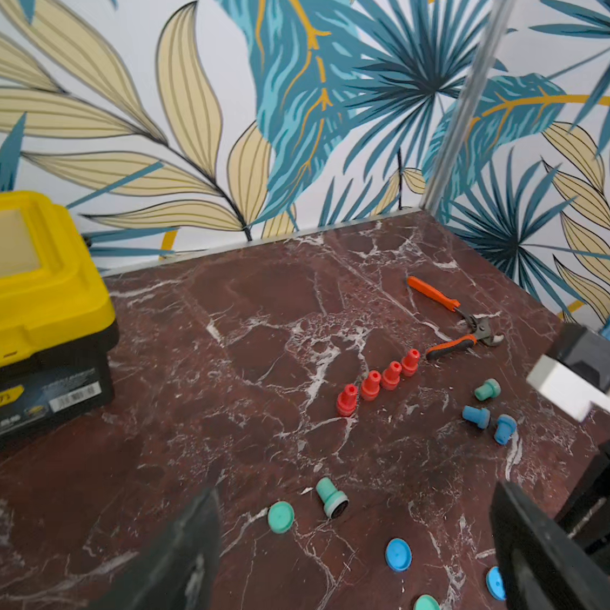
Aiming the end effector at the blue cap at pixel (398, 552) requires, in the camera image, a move down.
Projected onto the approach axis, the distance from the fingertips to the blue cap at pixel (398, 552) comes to 16.4 centimetres.
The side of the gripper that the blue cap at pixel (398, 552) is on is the right.
